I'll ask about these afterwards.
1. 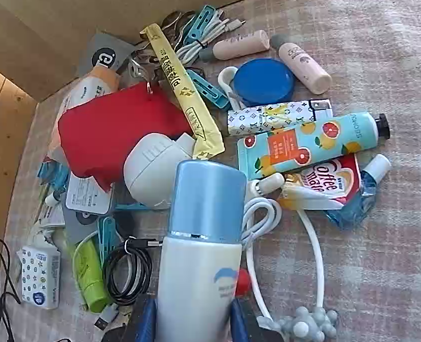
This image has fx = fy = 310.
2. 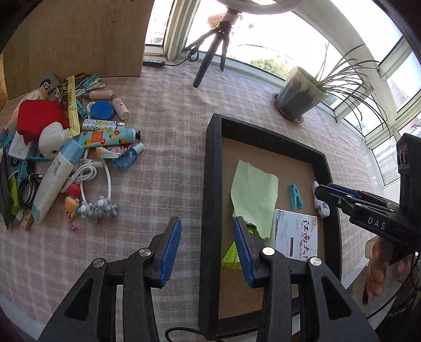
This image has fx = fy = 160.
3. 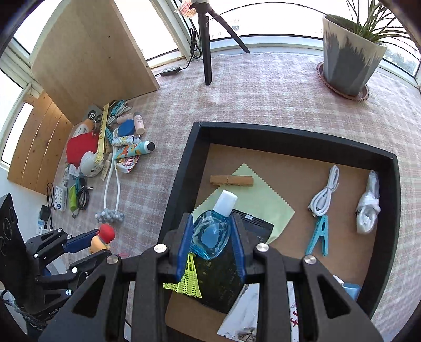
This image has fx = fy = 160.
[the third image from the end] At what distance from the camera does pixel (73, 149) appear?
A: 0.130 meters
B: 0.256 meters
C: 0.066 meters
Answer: B
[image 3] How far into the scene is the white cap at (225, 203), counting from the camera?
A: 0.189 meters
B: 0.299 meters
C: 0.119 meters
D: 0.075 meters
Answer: C
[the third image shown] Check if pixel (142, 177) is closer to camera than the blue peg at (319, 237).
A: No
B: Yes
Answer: A
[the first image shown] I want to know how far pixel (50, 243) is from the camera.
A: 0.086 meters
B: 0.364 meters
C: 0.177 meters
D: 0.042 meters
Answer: B
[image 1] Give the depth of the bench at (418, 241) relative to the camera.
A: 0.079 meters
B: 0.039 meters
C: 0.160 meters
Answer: C
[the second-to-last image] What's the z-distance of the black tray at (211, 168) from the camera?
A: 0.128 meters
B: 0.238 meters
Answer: B
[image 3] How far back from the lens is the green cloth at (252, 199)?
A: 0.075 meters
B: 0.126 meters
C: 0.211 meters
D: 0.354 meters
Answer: C
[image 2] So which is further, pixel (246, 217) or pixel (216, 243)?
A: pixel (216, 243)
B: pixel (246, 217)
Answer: B
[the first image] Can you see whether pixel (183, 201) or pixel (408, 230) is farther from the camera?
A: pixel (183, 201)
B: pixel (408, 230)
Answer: B
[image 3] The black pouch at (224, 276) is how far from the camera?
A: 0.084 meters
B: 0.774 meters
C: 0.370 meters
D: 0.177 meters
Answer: D
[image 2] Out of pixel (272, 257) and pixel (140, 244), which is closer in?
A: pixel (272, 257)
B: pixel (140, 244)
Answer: A
